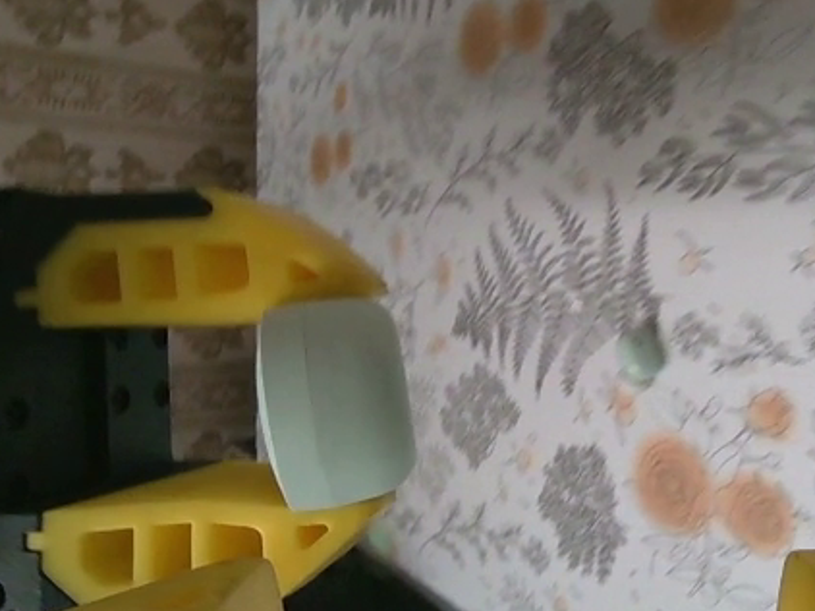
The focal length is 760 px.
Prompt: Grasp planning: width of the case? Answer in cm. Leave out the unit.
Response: 2.7

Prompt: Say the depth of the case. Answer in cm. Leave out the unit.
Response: 13.4

